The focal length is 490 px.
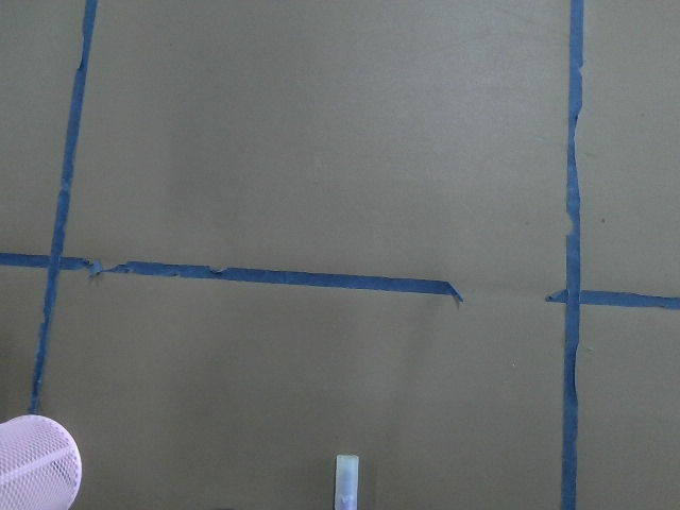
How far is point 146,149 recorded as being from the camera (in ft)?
1.302

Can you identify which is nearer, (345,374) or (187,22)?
(345,374)

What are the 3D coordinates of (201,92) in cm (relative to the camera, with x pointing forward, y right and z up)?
(40.0, -11.4, 13.1)

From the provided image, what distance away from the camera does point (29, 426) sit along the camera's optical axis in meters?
0.354

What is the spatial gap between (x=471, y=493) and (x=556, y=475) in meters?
0.061

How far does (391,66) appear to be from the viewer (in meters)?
0.392

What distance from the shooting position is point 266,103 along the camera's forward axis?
0.395 meters

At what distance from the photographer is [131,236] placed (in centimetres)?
38.7

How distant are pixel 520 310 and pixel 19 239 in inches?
15.52

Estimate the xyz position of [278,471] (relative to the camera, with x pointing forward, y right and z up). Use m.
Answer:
(0.356, -0.045, -0.158)

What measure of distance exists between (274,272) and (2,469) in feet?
0.695

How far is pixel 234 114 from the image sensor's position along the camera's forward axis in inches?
15.58

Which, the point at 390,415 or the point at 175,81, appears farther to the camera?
the point at 175,81

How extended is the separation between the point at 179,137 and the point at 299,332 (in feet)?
0.603

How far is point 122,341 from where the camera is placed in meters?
0.376

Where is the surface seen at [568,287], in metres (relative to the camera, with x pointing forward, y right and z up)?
(0.360, 0.167, -0.025)

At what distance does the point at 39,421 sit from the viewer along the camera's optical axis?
0.365 meters

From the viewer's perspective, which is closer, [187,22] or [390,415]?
[390,415]

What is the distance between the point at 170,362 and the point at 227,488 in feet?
0.330

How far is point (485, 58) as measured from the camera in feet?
1.271

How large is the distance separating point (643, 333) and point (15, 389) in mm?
471
